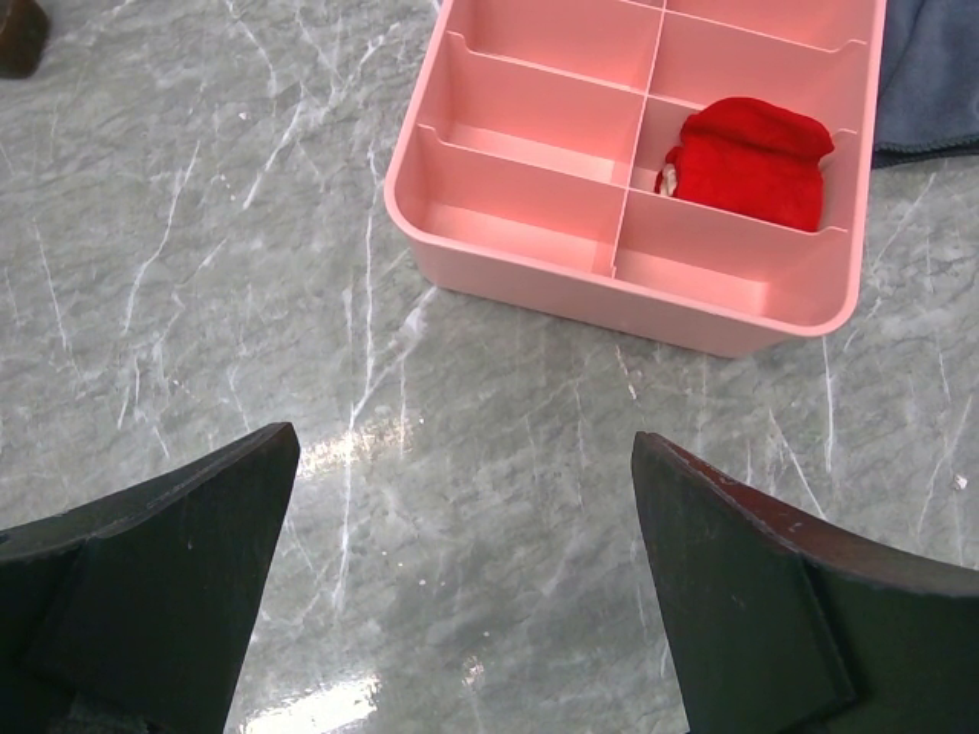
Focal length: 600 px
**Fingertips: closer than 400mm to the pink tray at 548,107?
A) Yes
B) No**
A

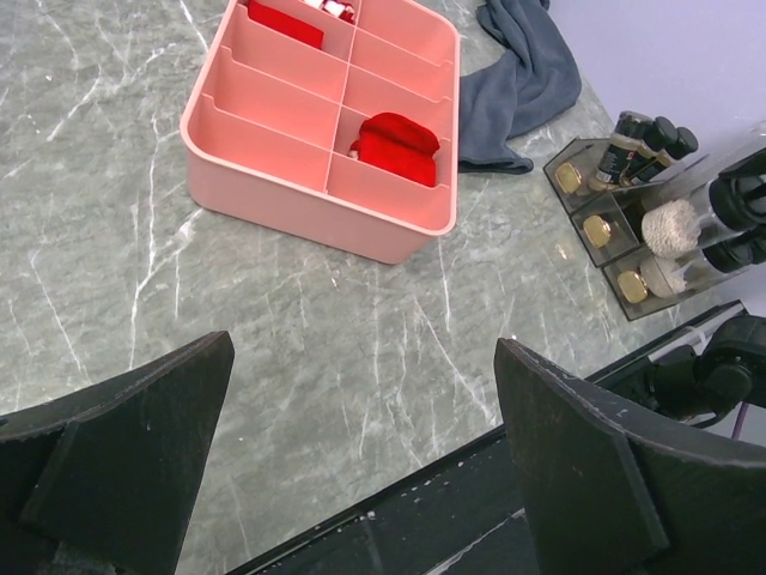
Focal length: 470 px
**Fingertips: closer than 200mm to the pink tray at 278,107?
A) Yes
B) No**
B

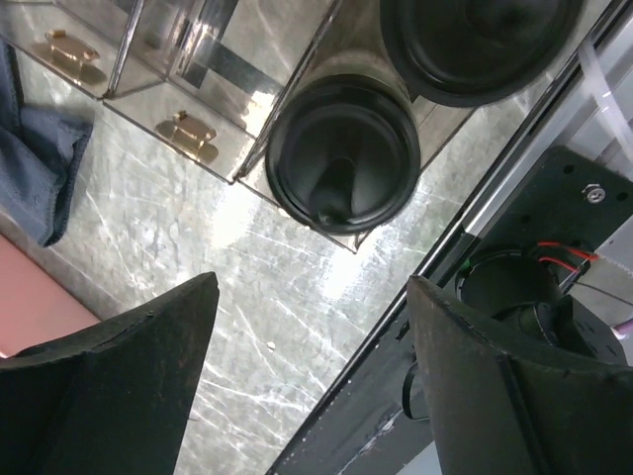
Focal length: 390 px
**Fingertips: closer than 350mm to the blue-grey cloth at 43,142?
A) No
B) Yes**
B

